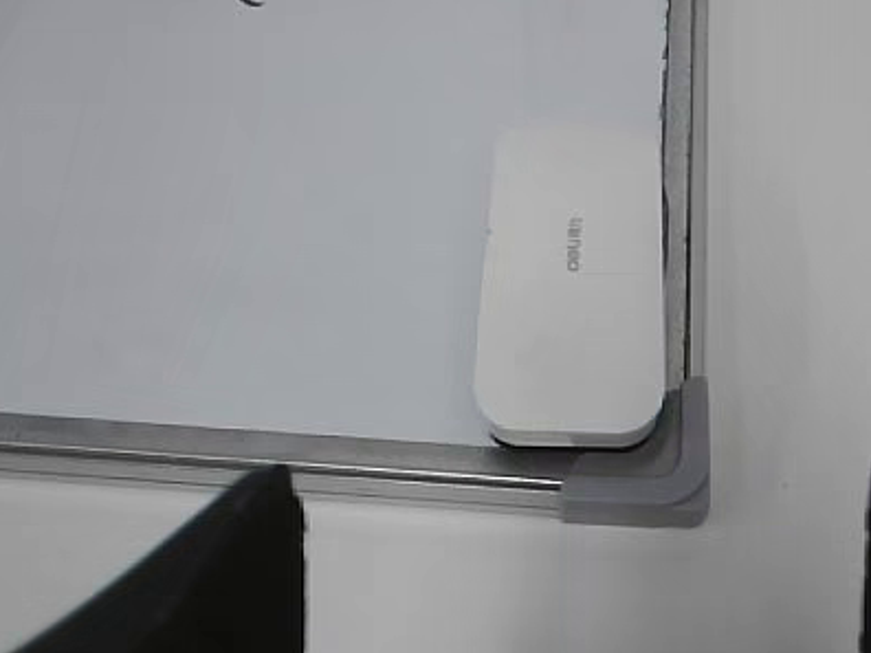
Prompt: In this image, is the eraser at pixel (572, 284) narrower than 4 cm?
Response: no

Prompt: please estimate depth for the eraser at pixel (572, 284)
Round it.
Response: 0.36 m

